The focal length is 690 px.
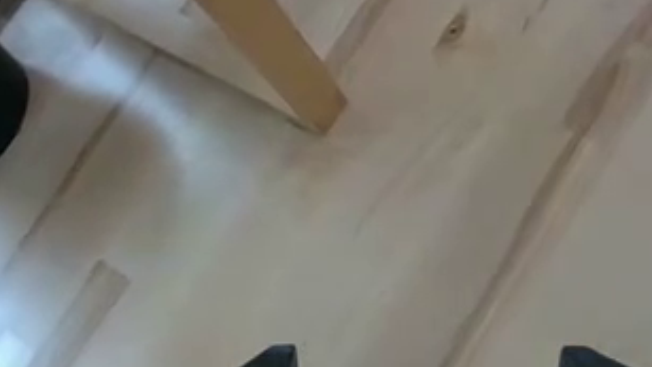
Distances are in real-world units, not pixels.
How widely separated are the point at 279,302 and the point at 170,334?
0.052 m

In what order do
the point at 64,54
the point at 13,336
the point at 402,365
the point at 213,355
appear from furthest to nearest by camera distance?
the point at 64,54 → the point at 13,336 → the point at 213,355 → the point at 402,365

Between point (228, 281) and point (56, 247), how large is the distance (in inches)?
3.97

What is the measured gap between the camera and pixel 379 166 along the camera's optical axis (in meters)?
0.282

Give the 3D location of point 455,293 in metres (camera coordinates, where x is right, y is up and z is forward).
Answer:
(0.048, -0.040, 0.247)

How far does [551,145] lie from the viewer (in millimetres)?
255

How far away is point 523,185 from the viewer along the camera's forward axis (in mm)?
253

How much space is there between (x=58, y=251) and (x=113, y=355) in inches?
2.61

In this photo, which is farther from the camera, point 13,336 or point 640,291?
point 13,336

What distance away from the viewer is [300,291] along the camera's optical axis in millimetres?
273

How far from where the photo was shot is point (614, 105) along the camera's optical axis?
0.252m

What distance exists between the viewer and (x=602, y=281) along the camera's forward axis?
0.746 feet

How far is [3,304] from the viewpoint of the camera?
1.101 ft

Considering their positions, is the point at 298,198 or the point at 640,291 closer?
the point at 640,291

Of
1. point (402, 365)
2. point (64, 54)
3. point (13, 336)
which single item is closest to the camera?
point (402, 365)

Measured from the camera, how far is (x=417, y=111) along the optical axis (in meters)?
0.285

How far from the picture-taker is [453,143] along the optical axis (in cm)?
27.2

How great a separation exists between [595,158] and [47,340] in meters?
0.249

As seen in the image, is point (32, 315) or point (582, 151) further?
point (32, 315)

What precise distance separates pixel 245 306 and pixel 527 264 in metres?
0.114

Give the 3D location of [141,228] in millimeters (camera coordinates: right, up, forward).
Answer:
(-84, -21, 320)

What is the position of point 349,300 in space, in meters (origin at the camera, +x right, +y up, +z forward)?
(0.009, -0.045, 0.263)

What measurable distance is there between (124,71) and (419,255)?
0.635 ft
